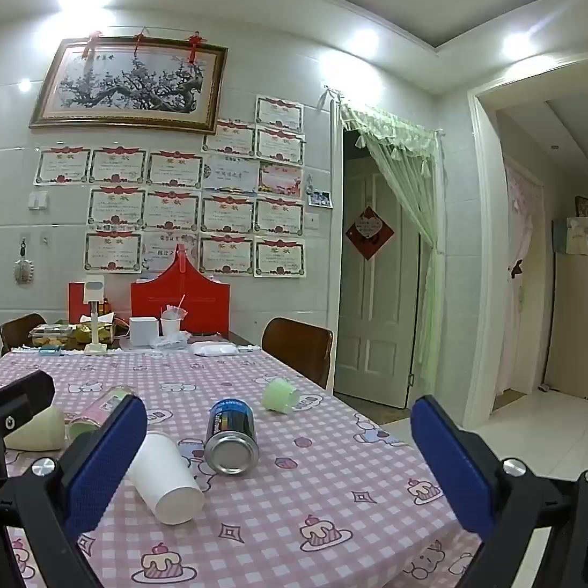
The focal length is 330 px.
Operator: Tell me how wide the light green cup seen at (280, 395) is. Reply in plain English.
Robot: 65 millimeters
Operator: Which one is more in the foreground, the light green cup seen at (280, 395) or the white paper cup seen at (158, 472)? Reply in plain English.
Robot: I'd say the white paper cup.
